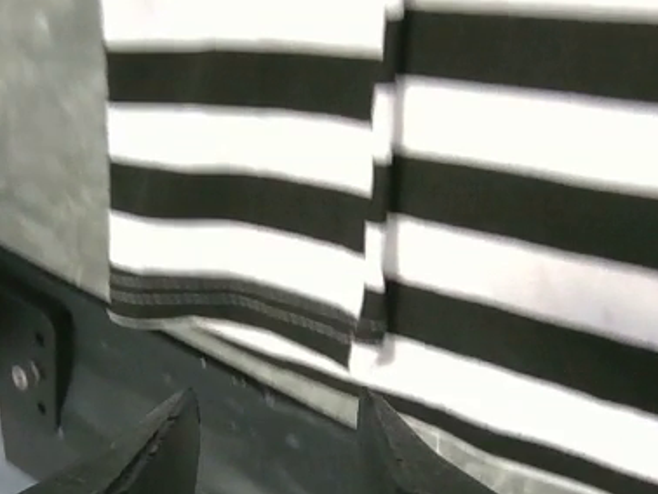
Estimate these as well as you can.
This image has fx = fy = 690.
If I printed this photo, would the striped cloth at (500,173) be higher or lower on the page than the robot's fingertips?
higher
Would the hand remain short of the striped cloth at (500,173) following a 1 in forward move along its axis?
yes
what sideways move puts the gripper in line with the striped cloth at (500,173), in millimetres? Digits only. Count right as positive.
+58
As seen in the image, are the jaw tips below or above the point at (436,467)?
above
